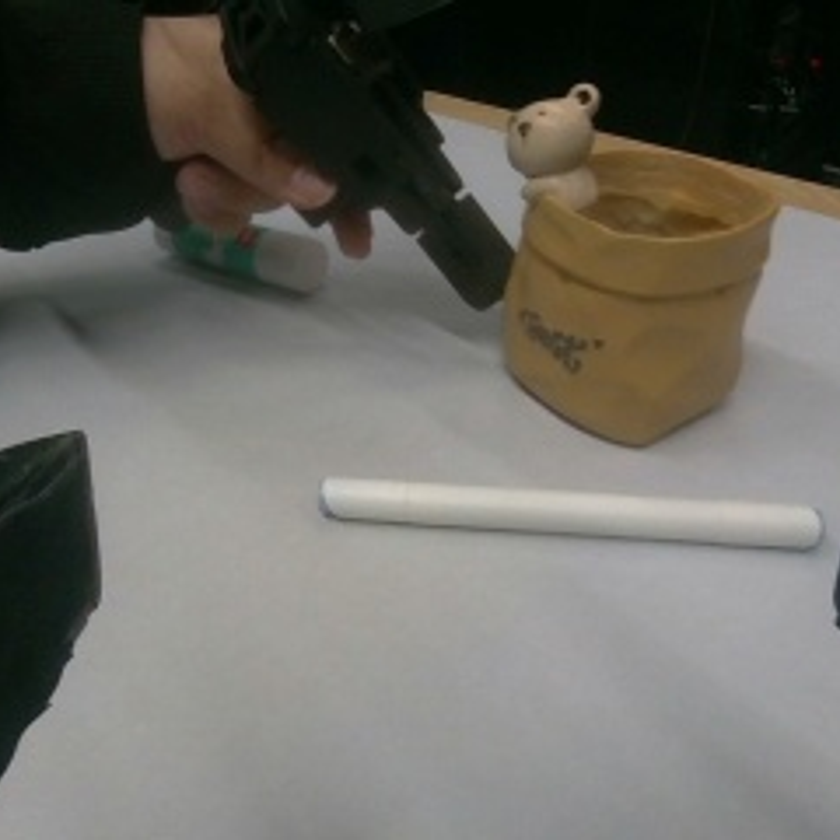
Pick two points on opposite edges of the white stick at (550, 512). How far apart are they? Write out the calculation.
Actual size ~ 14.3 cm
Opposite edges: (319, 499), (819, 529)
Size in pixels = sqrt((819 - 319)**2 + (529 - 499)**2) = 501 px
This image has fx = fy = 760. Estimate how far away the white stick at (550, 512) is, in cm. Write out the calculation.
Depth = focal length * actual size / size in pixels = 760 * 14.3 / 501 = 21.7 cm
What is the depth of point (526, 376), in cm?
28.0
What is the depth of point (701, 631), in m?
0.198
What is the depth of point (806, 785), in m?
0.164
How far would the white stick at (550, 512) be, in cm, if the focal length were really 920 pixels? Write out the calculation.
Depth = focal length * actual size / size in pixels = 920 * 14.3 / 501 = 26.3 cm
